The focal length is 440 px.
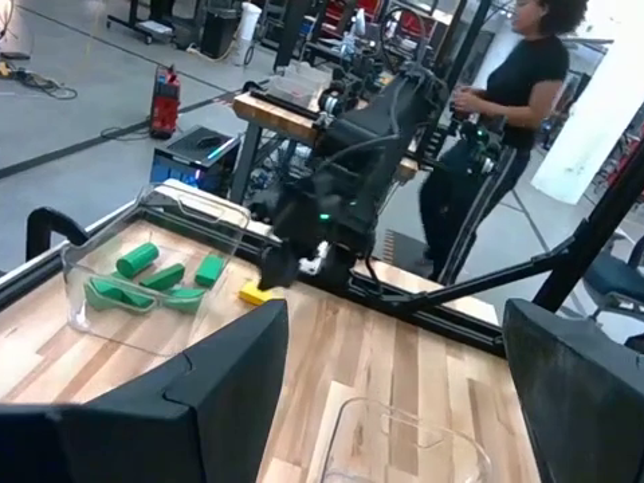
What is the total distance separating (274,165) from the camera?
265.0 centimetres

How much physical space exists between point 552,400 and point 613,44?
17.602 ft

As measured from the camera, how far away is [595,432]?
0.069m

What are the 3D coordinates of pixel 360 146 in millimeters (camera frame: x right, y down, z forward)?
(48, -116, 535)

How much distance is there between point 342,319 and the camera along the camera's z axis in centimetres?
74.5

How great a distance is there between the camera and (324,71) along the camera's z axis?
2.922 meters

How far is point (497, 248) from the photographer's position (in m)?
3.571

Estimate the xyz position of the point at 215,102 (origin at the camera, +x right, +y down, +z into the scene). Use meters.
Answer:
(-1.028, -1.353, 4.347)

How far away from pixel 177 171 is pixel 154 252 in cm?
128.7

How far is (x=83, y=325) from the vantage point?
57.2 centimetres

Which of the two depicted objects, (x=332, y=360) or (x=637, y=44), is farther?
(x=637, y=44)

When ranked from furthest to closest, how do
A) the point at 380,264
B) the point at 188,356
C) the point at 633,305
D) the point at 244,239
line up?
1. the point at 633,305
2. the point at 380,264
3. the point at 244,239
4. the point at 188,356

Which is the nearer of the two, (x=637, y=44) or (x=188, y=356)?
(x=188, y=356)

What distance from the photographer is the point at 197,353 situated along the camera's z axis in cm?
7.6

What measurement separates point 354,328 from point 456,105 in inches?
62.11

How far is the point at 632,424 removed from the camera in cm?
6.0

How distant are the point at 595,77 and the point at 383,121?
4893mm
